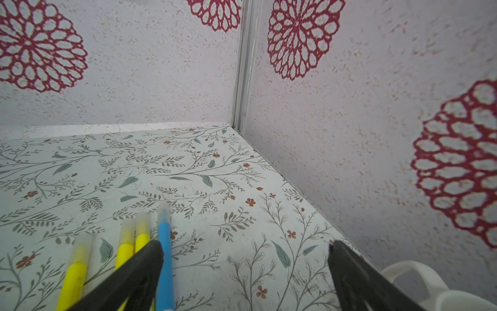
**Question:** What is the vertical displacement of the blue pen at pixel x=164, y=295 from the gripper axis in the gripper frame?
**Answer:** 9.8 centimetres down

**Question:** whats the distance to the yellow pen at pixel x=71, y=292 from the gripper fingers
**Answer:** ~18.2 centimetres

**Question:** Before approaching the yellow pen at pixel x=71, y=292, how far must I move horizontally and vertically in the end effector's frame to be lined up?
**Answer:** 15.8 centimetres left, 8.7 centimetres down

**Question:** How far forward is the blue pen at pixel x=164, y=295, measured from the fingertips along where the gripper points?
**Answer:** ~2.7 centimetres

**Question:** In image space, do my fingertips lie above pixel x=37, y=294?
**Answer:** yes

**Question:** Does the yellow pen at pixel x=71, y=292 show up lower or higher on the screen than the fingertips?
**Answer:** lower

